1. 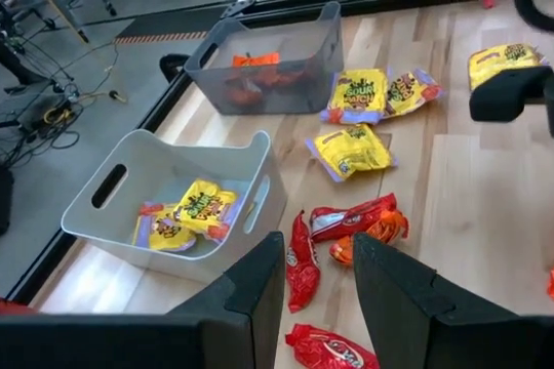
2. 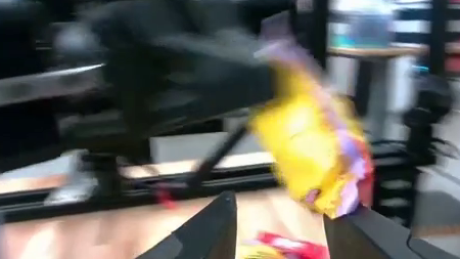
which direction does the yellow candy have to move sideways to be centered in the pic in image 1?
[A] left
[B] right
[A]
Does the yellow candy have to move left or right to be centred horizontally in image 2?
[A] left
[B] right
[A]
